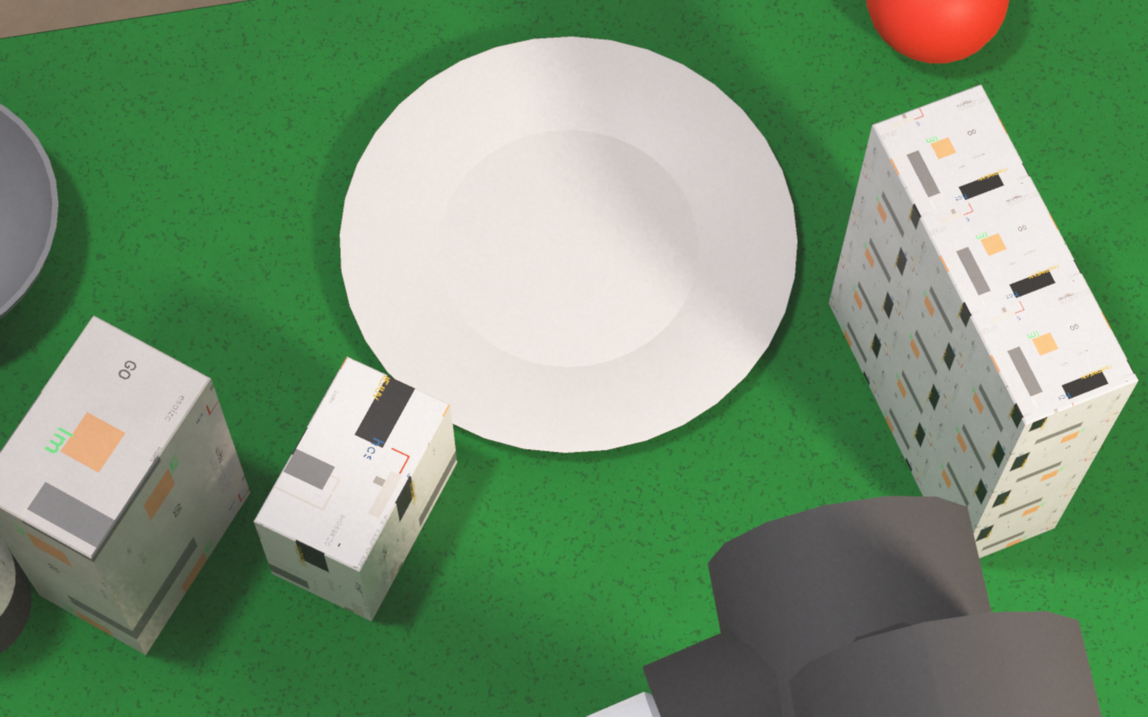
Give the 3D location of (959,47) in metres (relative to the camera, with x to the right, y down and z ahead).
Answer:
(0.200, -0.161, 1.330)

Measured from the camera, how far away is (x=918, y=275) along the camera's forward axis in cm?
114.8

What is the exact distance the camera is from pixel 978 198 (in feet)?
3.67

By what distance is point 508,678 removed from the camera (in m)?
1.24

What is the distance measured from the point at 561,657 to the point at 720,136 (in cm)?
29.0

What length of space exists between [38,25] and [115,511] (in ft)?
2.63

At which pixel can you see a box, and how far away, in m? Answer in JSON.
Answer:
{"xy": [119, 484], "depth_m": 1.114}

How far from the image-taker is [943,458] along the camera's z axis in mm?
1218

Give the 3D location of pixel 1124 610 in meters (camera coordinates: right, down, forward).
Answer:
(0.270, 0.124, 1.257)

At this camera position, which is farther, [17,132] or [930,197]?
[17,132]

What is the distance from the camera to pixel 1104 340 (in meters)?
1.09

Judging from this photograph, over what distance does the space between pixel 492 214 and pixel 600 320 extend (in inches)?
3.21

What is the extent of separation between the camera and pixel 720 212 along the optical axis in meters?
1.33

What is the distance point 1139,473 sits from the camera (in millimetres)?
1284

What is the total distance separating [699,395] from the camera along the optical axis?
4.212 ft

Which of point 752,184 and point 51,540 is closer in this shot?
point 51,540

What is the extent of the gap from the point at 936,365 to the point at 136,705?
417 mm
